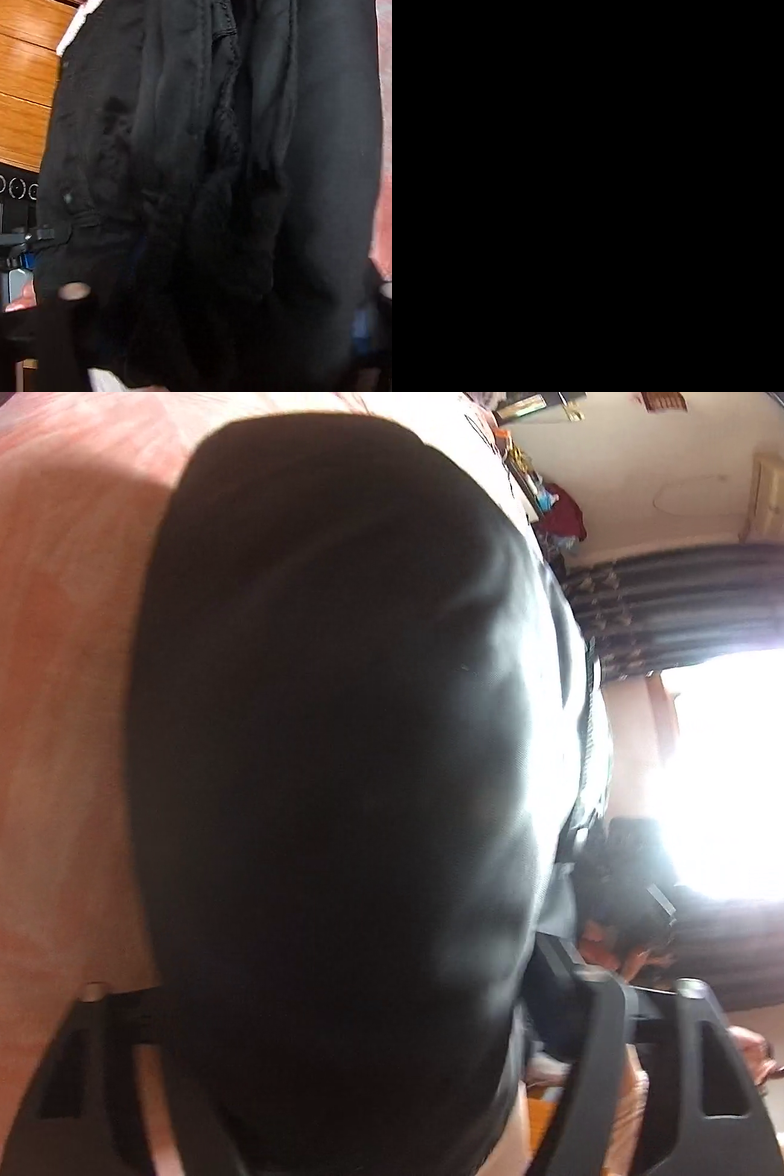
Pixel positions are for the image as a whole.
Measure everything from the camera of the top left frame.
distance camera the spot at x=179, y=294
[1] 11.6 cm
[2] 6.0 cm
[1] 11.6 cm
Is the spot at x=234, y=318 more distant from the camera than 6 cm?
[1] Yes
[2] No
[1] Yes
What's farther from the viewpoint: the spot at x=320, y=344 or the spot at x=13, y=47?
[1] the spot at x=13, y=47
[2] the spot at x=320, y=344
[1] the spot at x=13, y=47
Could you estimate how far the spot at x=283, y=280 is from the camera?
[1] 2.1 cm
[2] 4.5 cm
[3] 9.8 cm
[3] 9.8 cm
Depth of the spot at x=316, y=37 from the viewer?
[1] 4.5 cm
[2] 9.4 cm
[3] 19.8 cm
[2] 9.4 cm
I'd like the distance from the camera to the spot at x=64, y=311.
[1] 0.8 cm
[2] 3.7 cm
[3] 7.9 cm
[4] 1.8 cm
[3] 7.9 cm
